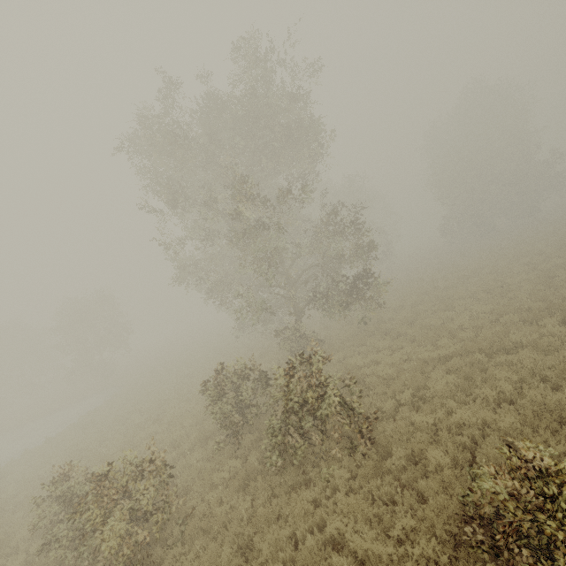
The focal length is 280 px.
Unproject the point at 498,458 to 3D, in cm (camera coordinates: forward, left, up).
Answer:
(586, -446, -364)

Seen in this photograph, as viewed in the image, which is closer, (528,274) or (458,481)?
(458,481)

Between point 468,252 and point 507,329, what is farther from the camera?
point 468,252

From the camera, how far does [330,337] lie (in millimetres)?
18859

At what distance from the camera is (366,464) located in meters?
6.82

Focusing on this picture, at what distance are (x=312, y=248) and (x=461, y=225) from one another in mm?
27971

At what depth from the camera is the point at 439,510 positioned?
556 centimetres

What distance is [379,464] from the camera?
691 centimetres

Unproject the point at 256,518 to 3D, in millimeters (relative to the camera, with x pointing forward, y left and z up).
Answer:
(6539, 623, -5446)

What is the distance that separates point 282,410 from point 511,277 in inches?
642

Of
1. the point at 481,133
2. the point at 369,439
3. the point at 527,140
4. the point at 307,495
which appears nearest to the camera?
the point at 307,495

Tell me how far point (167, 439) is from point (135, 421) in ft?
18.1

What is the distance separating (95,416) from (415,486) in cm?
2382

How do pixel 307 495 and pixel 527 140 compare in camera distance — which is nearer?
pixel 307 495

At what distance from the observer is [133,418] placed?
1688cm

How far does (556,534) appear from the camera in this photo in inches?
127

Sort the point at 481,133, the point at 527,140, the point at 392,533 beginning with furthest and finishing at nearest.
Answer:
1. the point at 481,133
2. the point at 527,140
3. the point at 392,533

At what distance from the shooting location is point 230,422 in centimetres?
984

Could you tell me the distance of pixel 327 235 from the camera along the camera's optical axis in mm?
16984

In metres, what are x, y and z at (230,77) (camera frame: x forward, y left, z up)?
(14.11, 2.62, 10.25)

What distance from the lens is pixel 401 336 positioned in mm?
15133
